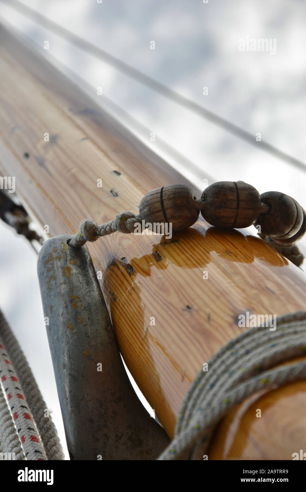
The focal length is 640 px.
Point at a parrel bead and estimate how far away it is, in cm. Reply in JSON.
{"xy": [231, 204], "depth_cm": 49.3}
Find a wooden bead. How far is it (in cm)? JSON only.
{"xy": [170, 206], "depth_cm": 48.9}
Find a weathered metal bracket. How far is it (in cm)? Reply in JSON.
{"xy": [90, 363], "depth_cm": 49.5}
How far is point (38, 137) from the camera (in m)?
0.672
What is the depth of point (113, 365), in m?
0.505
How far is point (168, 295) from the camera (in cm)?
46.6
